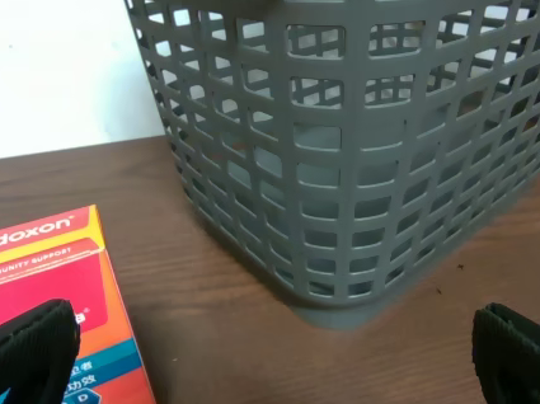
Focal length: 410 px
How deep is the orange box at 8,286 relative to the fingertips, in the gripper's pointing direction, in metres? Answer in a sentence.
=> The along-axis distance from the fingertips to the orange box at 8,286 works out to 0.051 m.
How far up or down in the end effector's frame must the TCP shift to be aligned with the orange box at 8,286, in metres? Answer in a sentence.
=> The gripper's vertical error to the orange box at 8,286, expressed in its own frame, is 0.034 m down.
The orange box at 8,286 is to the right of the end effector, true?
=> no
